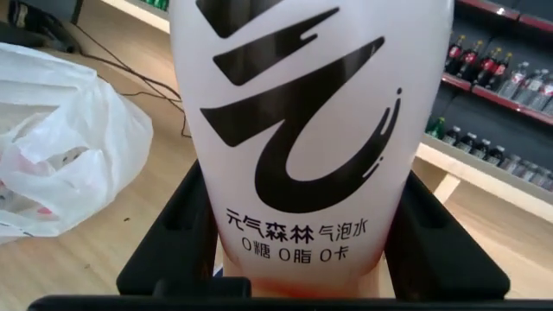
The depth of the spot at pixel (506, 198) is 13.7 in.
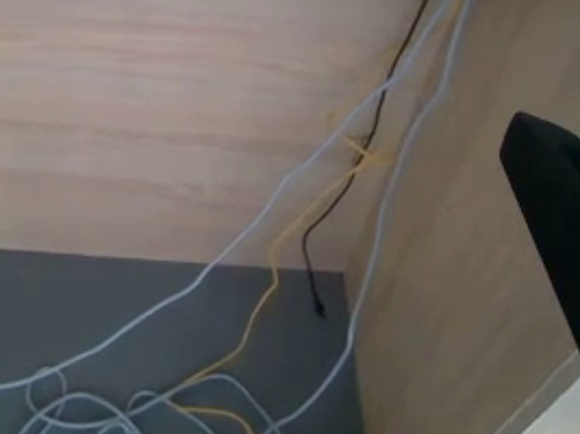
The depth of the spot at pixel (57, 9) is 35.6 in.
